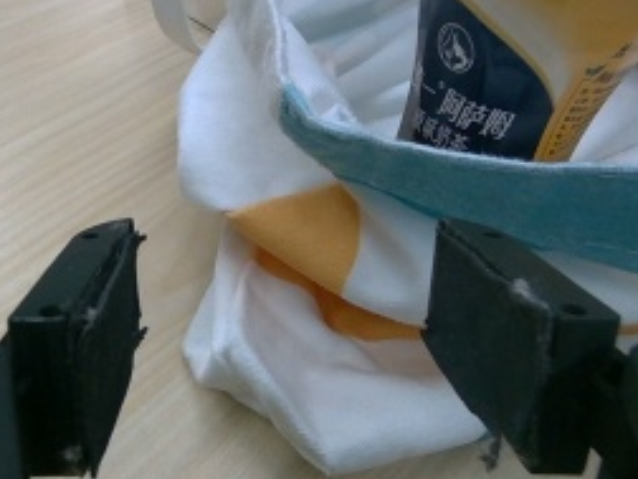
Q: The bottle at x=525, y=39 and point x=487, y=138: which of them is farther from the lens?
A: Point x=487, y=138.
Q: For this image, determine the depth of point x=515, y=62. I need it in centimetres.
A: 13.8 centimetres.
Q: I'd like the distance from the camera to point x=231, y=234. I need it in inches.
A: 7.3 inches.
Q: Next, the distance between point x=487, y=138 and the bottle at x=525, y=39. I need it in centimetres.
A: 3.0 centimetres.
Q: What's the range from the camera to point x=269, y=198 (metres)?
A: 0.162 metres.
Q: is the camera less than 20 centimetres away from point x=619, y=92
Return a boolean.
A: False
